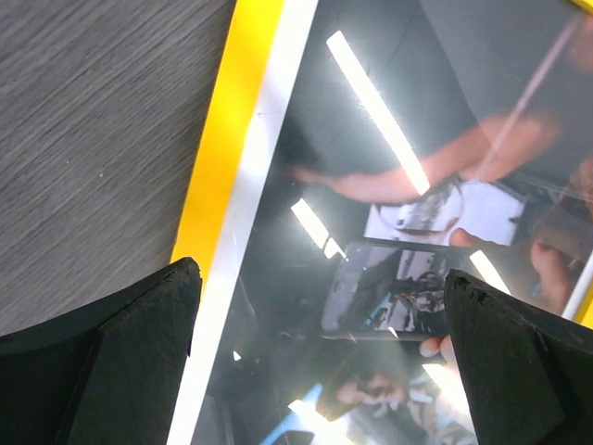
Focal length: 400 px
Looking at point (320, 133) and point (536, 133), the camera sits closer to point (320, 133).
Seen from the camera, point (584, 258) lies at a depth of 12.0 inches.
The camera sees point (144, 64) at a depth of 7.7 inches.
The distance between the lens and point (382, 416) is 12.0 inches.
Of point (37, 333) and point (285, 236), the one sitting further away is point (285, 236).
